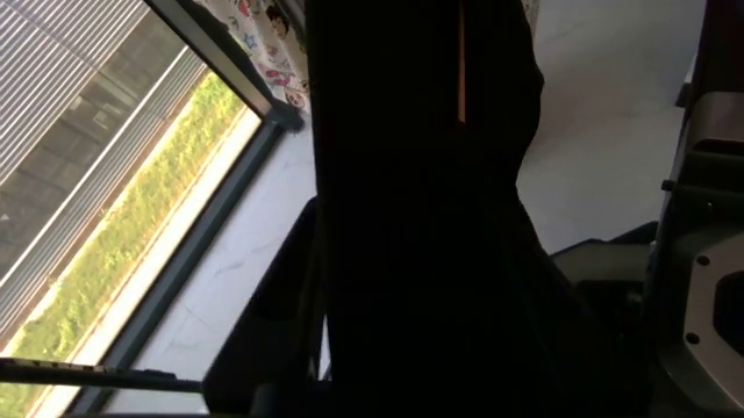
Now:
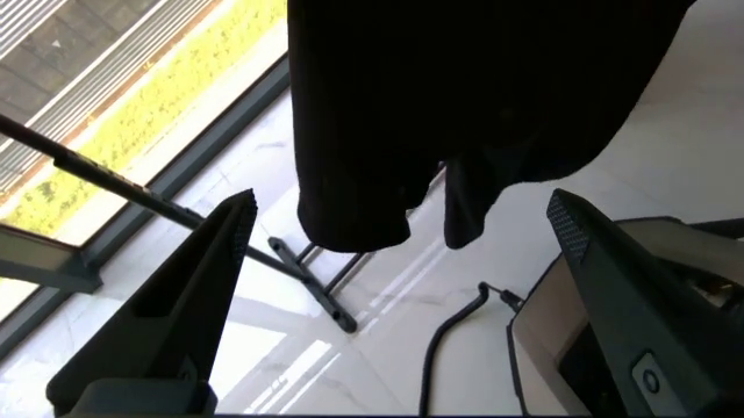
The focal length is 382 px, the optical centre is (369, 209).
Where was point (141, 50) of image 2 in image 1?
[93, 199]
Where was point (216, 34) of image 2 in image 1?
[164, 165]
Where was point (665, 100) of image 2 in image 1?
[561, 133]
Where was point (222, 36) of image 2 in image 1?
[170, 165]
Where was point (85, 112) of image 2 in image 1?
[43, 275]
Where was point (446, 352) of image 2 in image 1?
out of view
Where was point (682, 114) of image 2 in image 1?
[579, 141]
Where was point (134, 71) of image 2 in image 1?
[89, 221]
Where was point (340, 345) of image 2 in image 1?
out of view
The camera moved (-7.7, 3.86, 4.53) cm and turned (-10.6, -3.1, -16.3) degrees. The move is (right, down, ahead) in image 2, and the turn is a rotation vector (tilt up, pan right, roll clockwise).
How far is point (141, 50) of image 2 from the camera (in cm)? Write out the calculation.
Same point in image 1: (93, 199)
Lens distortion: small
With the camera's turn undone = (93, 199) rotated by (10.6, 3.1, 16.3) degrees = (137, 54)
Disparity in x = 137 - 141 = -4 px, too small to triangulate
Depth by eye ~ 361.4 cm
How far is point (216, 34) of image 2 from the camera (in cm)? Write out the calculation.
Same point in image 1: (164, 165)
Lens distortion: small
With the camera's turn undone = (164, 165) rotated by (10.6, 3.1, 16.3) degrees = (211, 39)
Disparity in x = 211 - 216 = -5 px, too small to triangulate
Depth by eye ~ 389.4 cm
